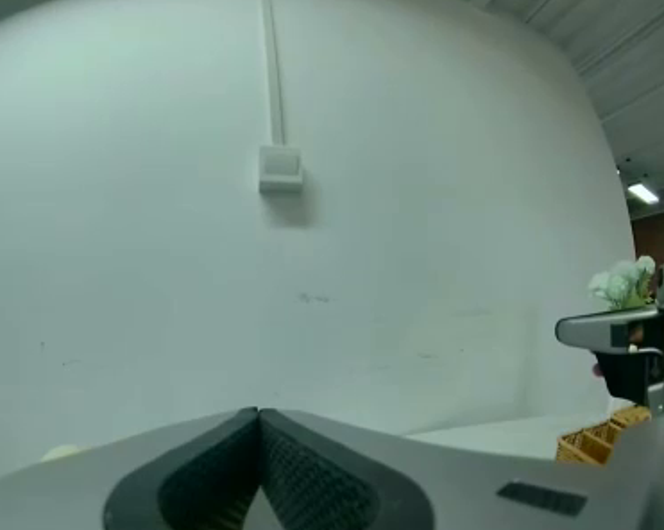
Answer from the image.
Measured from the camera, the surface at (108,317) is 42.0 centimeters away.
The surface at (446,385) appears at a camera distance of 63.6 centimeters.
From where the picture was taken, the surface at (475,110) is about 82.0 centimeters away.
From where the picture was taken, the surface at (199,162) is about 52.6 centimeters away.
Given the surface at (127,262) and the surface at (323,470), the farther one from the lens is the surface at (127,262).
